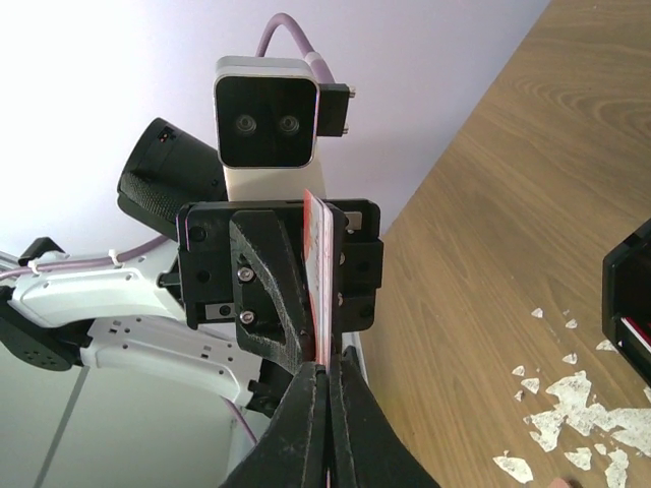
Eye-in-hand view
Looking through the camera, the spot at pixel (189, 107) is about 0.610 m away.
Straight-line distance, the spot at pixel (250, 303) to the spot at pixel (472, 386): 0.282 m.
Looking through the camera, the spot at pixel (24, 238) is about 0.703 m away.
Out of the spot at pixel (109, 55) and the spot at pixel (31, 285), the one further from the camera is the spot at pixel (109, 55).
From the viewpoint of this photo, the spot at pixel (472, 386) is 0.372 m away.
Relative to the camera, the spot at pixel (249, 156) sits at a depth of 0.174 m.
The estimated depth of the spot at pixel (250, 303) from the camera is 0.175 m.
